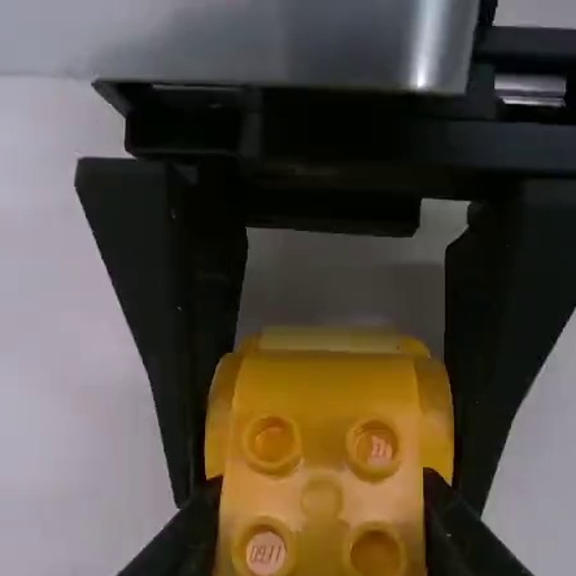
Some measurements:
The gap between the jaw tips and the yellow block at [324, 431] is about 1.9 centimeters.
